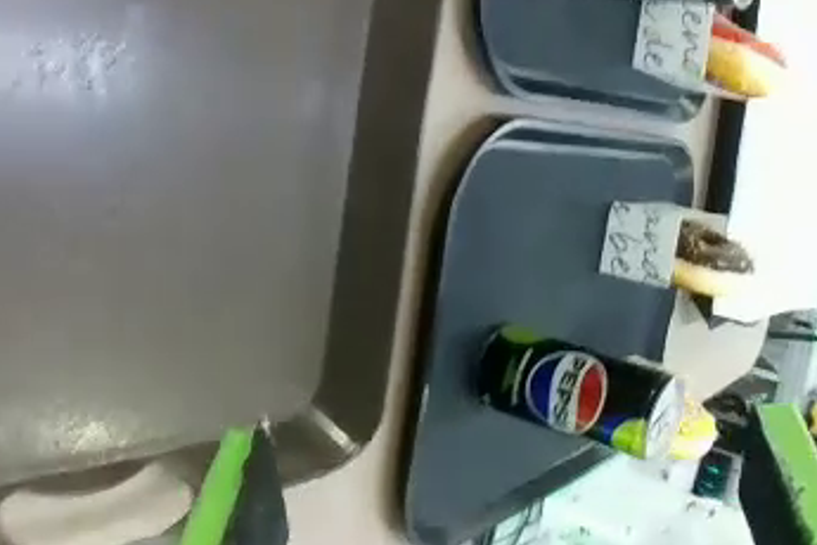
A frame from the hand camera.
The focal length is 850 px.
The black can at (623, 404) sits 45.3 centimetres from the camera.
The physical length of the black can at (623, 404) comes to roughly 11.9 centimetres.
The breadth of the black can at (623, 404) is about 4.9 centimetres.
